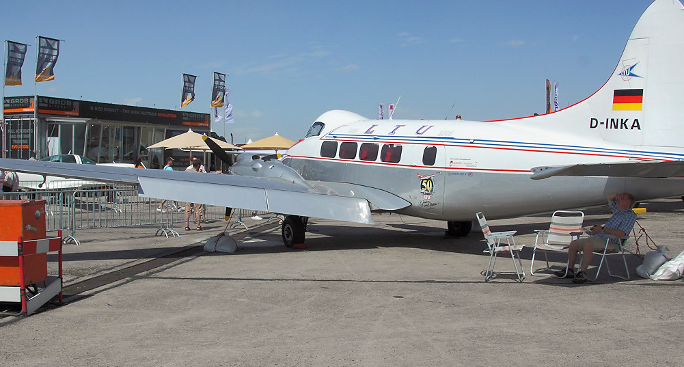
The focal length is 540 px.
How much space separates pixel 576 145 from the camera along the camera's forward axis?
10.3 meters

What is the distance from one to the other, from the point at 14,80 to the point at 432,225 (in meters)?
27.6

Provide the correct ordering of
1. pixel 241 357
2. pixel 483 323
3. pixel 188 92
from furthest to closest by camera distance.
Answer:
pixel 188 92 > pixel 483 323 > pixel 241 357

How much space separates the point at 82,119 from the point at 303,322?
119ft

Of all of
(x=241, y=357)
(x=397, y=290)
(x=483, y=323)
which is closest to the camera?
(x=241, y=357)

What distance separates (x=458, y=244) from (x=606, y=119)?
188 inches

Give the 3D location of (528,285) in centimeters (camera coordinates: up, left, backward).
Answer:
(-163, -299, -875)

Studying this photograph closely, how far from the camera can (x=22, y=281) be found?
6787 mm

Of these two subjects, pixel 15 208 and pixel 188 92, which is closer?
pixel 15 208

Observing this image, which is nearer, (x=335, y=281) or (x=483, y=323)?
(x=483, y=323)

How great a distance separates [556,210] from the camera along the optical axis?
10.8 metres

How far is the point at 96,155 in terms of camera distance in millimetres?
39320

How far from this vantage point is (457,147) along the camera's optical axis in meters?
11.5

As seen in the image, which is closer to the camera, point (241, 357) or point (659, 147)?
point (241, 357)

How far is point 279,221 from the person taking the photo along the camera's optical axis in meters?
19.6

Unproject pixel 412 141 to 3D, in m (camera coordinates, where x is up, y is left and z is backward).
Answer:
(0.96, -1.59, -12.32)

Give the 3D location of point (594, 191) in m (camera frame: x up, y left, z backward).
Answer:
(-0.15, -4.71, -10.23)

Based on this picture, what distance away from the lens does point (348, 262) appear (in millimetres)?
11035

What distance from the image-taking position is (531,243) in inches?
521

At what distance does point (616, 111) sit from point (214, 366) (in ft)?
27.9

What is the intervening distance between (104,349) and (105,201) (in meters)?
12.4

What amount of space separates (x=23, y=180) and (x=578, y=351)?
26279 millimetres

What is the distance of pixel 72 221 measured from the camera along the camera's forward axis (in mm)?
13972
